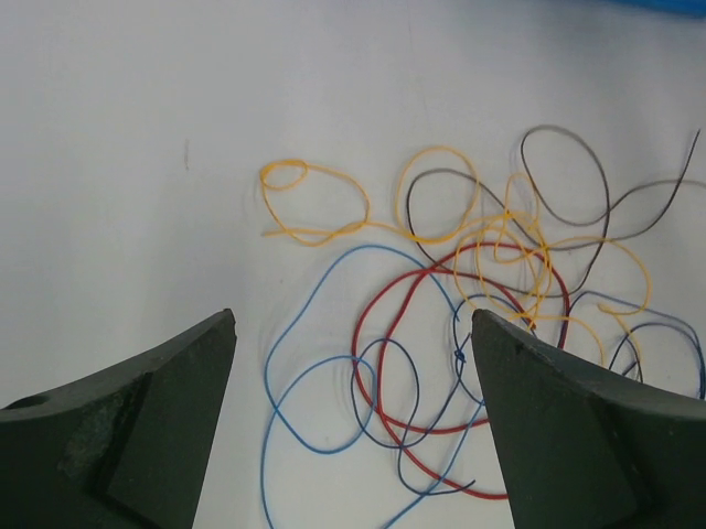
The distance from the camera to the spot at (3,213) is 0.304m.
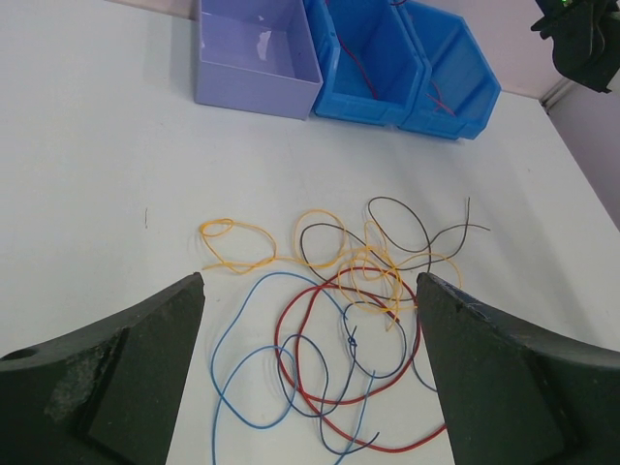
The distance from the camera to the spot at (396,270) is 0.500m.
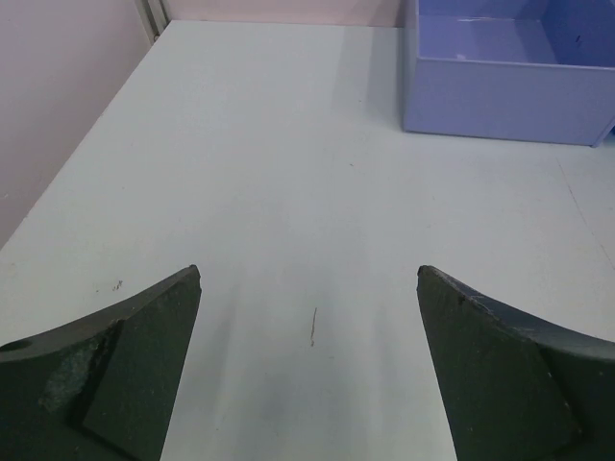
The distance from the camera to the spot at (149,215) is 0.294m.
